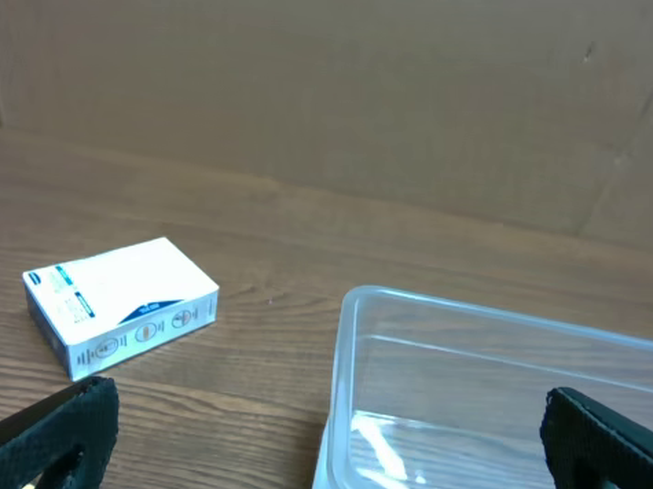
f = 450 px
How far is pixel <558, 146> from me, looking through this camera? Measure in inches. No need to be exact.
About 23 inches
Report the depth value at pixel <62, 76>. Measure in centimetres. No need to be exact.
About 55 centimetres
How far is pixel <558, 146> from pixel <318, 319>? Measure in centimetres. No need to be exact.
About 42 centimetres
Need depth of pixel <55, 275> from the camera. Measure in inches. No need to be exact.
About 12 inches
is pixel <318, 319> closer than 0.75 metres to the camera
Yes
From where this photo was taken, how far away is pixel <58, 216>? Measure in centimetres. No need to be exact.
About 44 centimetres
